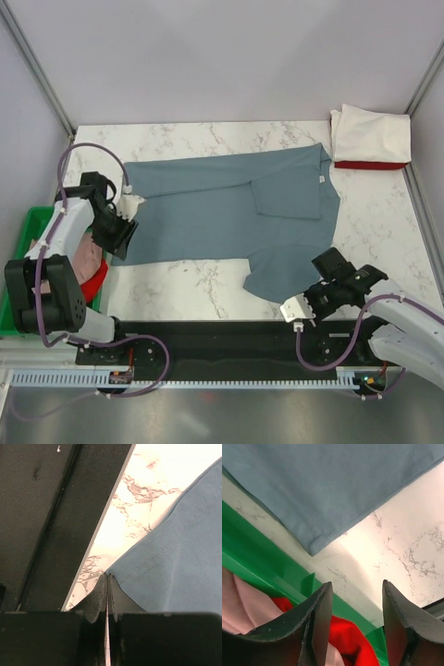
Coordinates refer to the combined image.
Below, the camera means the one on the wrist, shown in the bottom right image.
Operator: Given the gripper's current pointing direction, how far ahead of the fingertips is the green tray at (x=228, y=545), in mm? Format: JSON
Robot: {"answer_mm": 11}
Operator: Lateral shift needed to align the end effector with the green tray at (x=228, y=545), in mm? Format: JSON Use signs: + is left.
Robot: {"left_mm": 76}
